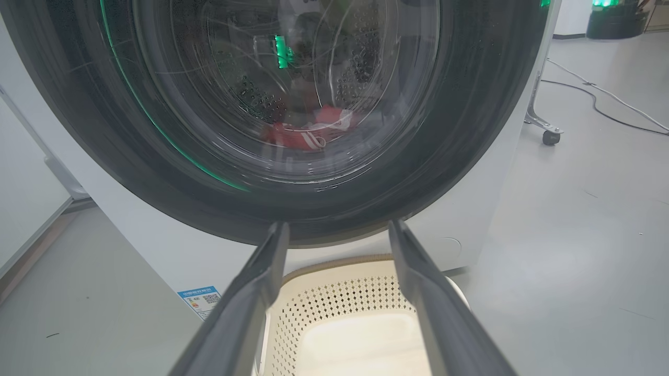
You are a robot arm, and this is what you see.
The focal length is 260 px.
Prompt: What's the depth of the caster leg at (549, 137) in this frame (cm)? Tell me briefly.
Response: About 91.1 cm.

Prompt: How far does the blue label at (201, 300) lie from the point of view of this shot (cm)? Tell me briefly.
Response: Looks like 45.9 cm.

Prompt: What's the spatial distance between the spot at (226, 186) and the red clothes at (308, 132) (cm)? Answer in a sentence.
Response: They're about 13.4 cm apart.

Prompt: Which is at less depth: the washing machine door at (470, 157) or the spot at (342, 352)? Answer in a sentence.
Response: The washing machine door at (470, 157) is closest.

Prompt: The caster leg at (549, 137) to the washing machine door at (470, 157), how far (cm)? Answer in a sentence.
Response: I'd say 87.7 cm.

Prompt: Which one is farther, camera-wise: the red clothes at (308, 132) or the spot at (557, 356)? Answer in a sentence.
Response: The spot at (557, 356) sits farther back.

Prompt: How much deeper does the spot at (111, 345) sit in the image than the spot at (226, 186) (cm)? Tell me briefly.
Response: Something like 7.1 cm.

Prompt: How far apart are the blue label at (201, 300) and the spot at (166, 309) in real space, point to point (cm)? Answer in a sentence.
Response: It comes to 7.4 cm.

